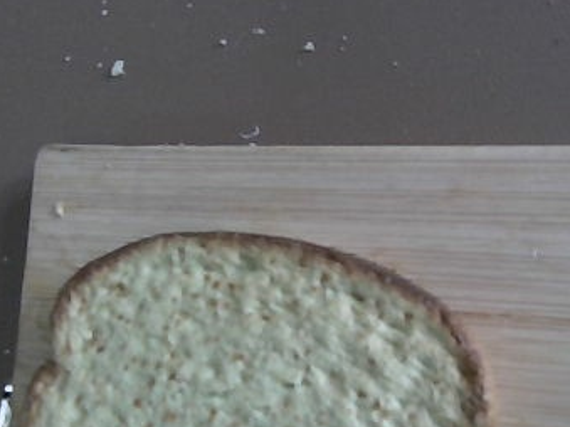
i need the depth for pixel (x=439, y=204)
(in millimeters) 177 mm
What is the direct line distance between pixel (x=306, y=210) and pixel (x=86, y=61)? (in millimeters) 93 mm
Could you estimate how far pixel (x=379, y=300) is from the camera? (in millimeters) 149 mm
